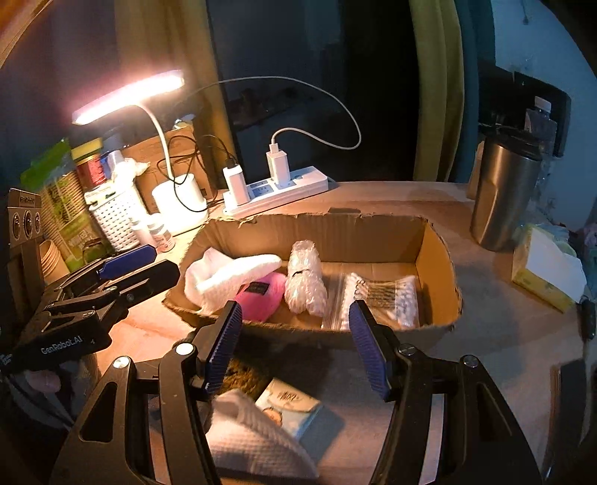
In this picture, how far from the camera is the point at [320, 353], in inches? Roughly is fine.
8
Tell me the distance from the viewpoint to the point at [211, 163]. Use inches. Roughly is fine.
18
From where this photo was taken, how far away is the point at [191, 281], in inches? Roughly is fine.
9
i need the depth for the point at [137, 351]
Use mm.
211
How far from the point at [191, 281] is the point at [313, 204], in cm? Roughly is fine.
24
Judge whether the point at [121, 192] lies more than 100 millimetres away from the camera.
Yes
